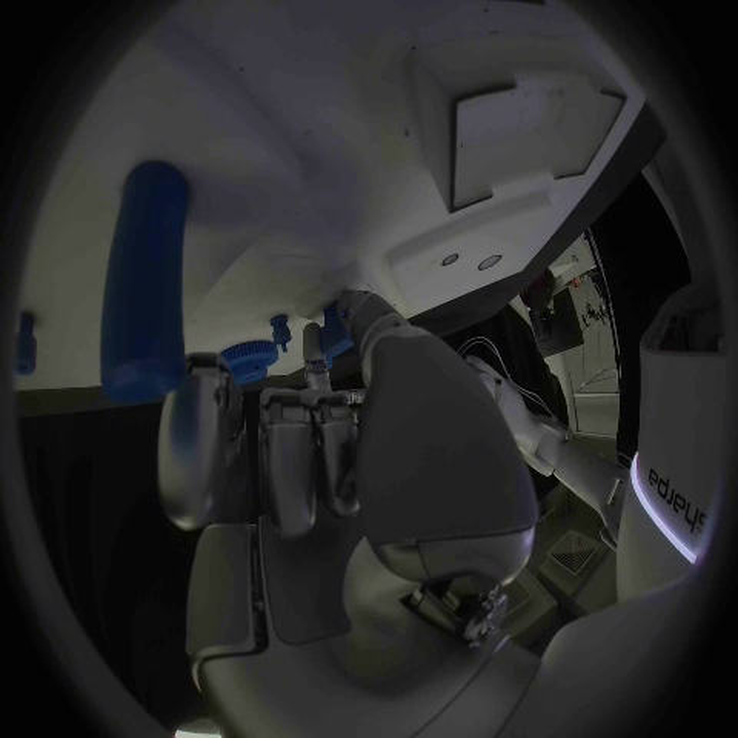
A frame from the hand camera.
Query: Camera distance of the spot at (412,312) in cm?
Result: 25.4
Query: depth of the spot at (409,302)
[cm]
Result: 19.7
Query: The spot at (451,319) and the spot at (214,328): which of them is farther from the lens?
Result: spot at (451,319)
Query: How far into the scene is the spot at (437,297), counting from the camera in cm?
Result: 21.3
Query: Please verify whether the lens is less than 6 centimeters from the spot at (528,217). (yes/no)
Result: no
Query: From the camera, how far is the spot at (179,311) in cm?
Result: 2.8
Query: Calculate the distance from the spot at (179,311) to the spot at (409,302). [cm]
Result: 19.1
